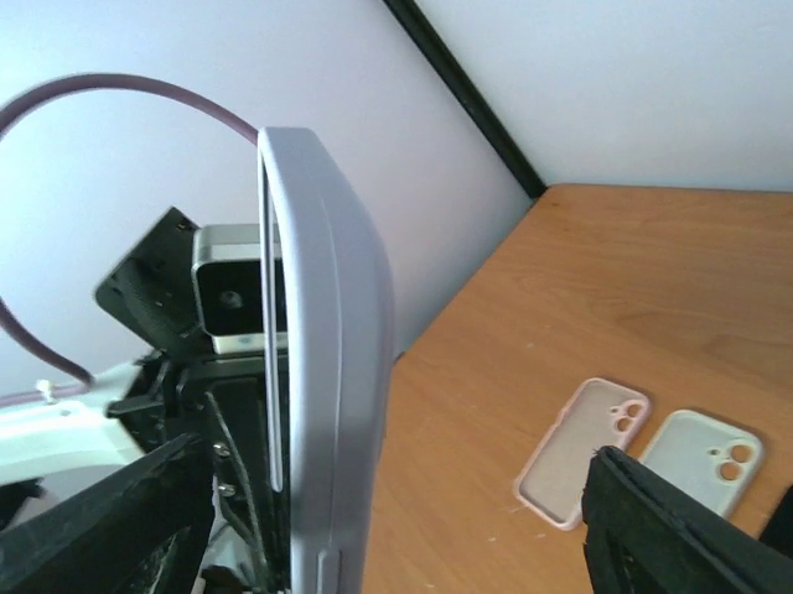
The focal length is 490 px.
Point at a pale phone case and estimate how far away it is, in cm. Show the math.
Pixel: (604, 413)
Opposite edges: (538, 514), (621, 386)
Apparent size = sqrt((621 - 538)**2 + (514 - 386)**2) = 153 px
Actual size ~ 15.4 cm
Distance = focal length * actual size / apparent size = 490 * 15.4 / 153 = 49.3 cm
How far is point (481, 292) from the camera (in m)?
0.79
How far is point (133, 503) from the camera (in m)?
0.07
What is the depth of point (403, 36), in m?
0.77
